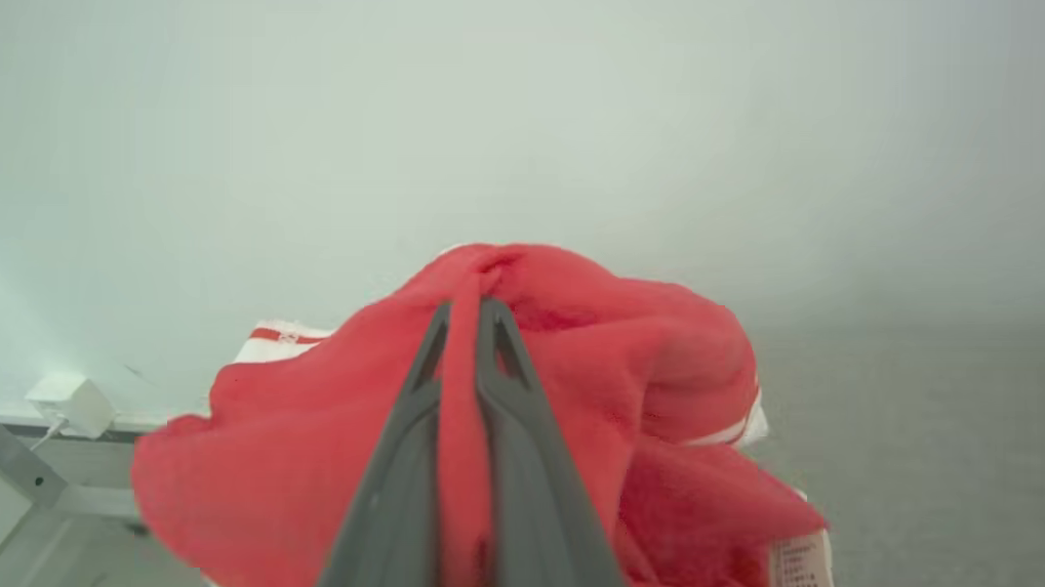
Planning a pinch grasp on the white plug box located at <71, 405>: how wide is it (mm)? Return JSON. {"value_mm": 116}
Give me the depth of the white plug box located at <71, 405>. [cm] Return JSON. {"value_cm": 71.3}
